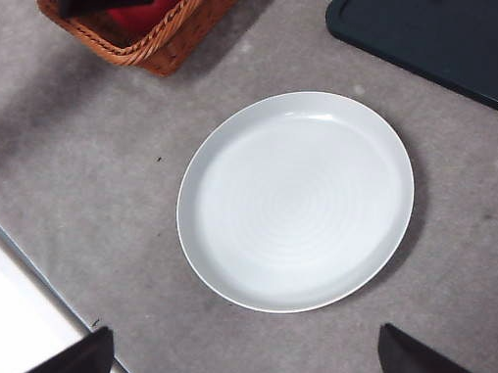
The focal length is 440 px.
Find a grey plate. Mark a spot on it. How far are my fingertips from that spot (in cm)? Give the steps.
Where the fingertips would meet: at (249, 339), depth ≈ 12.3 cm
Grey plate: at (297, 201), depth ≈ 35.4 cm
Forward = object depth - fingertip depth = 35.4 - 12.3 = 23.1 cm
Right of the fingertips ≈ 4.0 cm
Down from the fingertips ≈ -5.6 cm
Distance = √(forward² + right² + down²) = √(23.1² + 4.0² + (-5.6)²) = 24.1 cm
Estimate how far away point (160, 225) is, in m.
0.39
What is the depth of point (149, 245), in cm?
38.9
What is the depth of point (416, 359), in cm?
9.9
